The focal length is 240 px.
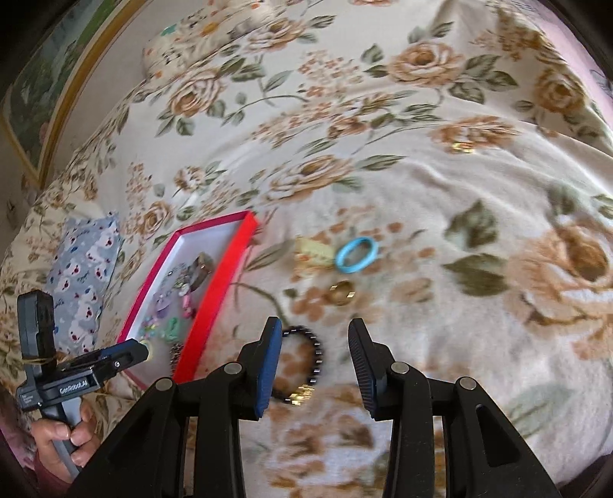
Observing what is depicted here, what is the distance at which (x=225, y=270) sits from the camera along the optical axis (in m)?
0.287

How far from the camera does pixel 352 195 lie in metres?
0.277

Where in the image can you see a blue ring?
(356, 254)

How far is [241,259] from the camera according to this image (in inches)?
12.46

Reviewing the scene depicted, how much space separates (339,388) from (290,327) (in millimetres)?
75

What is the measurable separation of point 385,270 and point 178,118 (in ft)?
2.135

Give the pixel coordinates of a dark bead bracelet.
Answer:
(306, 363)

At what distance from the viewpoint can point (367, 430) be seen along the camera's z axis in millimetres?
118

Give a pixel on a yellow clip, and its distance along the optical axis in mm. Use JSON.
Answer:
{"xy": [312, 251], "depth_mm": 219}

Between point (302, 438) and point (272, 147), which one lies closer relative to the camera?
point (302, 438)

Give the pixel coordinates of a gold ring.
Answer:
(340, 293)

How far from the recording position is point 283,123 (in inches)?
19.75

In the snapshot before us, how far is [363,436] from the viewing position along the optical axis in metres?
0.116

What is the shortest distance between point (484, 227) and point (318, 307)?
168 millimetres

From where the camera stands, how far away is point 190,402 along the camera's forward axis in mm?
64

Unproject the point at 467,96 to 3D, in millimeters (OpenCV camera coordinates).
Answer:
(320, -339, 310)

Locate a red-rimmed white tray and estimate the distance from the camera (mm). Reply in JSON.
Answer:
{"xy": [226, 268], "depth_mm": 289}

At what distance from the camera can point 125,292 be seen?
0.491m

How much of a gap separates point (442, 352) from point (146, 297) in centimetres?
45.4

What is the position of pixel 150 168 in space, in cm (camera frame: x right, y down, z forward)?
(-48.4, -28.3, 54.7)

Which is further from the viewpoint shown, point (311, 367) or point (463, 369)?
point (311, 367)

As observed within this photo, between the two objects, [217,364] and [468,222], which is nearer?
[468,222]

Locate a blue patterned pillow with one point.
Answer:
[84,276]
